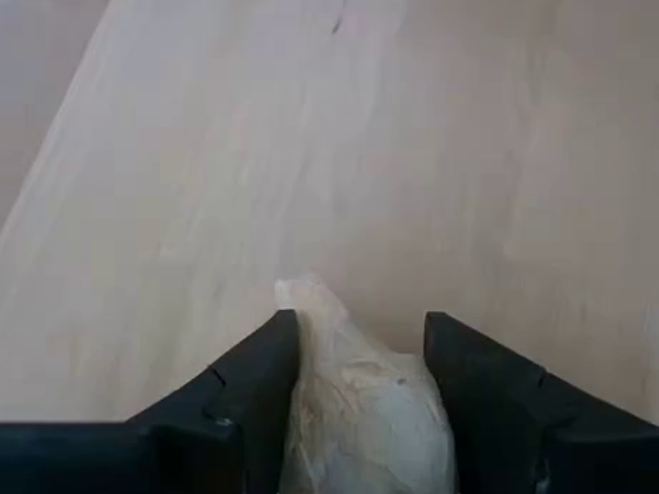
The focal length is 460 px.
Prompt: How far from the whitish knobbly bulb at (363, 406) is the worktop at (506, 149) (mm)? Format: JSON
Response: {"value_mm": 91}

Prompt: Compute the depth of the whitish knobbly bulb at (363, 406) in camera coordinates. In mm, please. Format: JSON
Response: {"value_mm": 87}

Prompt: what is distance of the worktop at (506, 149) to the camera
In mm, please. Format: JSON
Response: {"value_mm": 138}

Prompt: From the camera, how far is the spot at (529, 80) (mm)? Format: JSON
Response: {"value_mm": 143}

